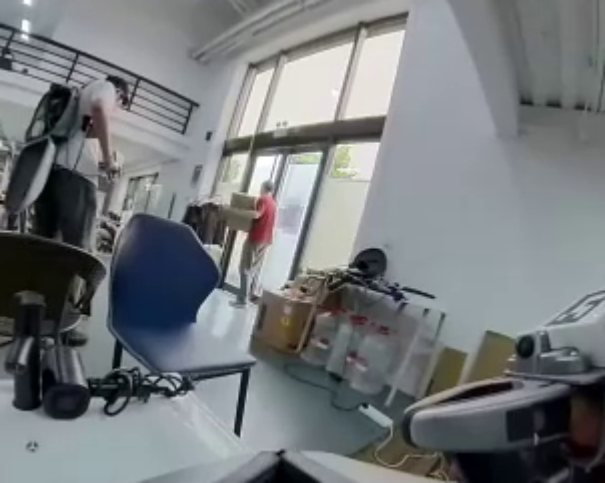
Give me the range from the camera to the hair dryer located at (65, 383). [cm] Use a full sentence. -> The hair dryer located at (65, 383) appears at a camera distance of 32.3 centimeters.
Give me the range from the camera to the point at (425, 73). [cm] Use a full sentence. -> The point at (425, 73) appears at a camera distance of 297.6 centimeters.
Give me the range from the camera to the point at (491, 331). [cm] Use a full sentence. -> The point at (491, 331) appears at a camera distance of 208.9 centimeters.
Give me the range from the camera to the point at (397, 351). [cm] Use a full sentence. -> The point at (397, 351) appears at a camera distance of 211.2 centimeters.
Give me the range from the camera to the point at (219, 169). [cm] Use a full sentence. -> The point at (219, 169) appears at a camera distance of 563.8 centimeters.
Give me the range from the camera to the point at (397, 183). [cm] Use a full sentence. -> The point at (397, 183) appears at a camera distance of 294.1 centimeters.
